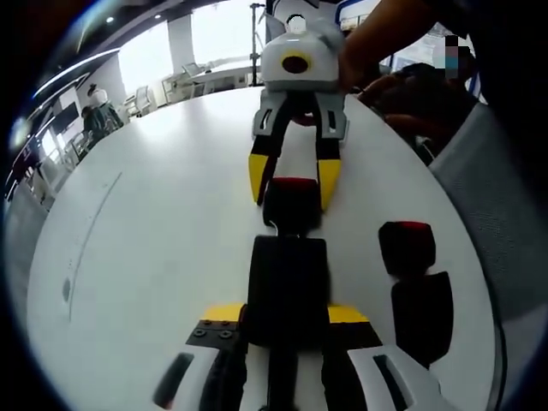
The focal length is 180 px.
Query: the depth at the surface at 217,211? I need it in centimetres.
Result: Somewhere near 17.7 cm.
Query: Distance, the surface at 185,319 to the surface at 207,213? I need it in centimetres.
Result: 10.6 cm or so.
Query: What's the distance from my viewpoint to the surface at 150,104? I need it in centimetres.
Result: 240.2 cm.
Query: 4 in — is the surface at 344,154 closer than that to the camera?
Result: no
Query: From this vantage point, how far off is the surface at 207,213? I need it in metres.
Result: About 0.175 m.
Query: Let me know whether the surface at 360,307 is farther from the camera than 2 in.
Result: yes
